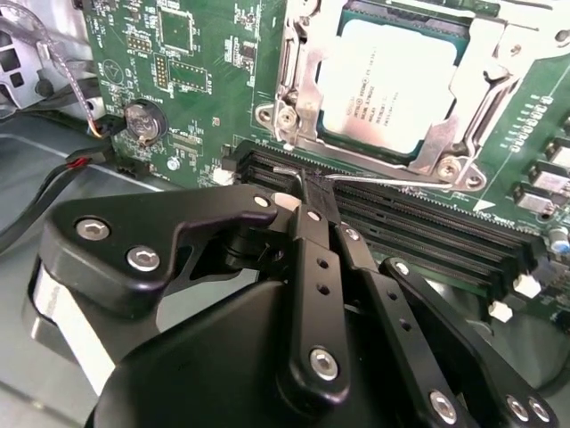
By my estimate, the cpu cover at (x=298, y=85) is 0.14 m from the camera.
By my estimate, the thin locking lever at (x=401, y=183) is 0.15 m from the camera.
By my estimate, the spot at pixel (x=96, y=187) is 0.21 m from the camera.
By my estimate, the spot at pixel (x=511, y=87) is 0.12 m from the camera.
By my estimate, the spot at pixel (x=207, y=158) is 0.19 m from the camera.
By my estimate, the spot at pixel (x=345, y=255) is 0.11 m from the camera.
The distance between the camera and the spot at pixel (x=129, y=395) comes out to 0.05 m.
The camera sees the spot at pixel (x=41, y=291) at a depth of 0.07 m.
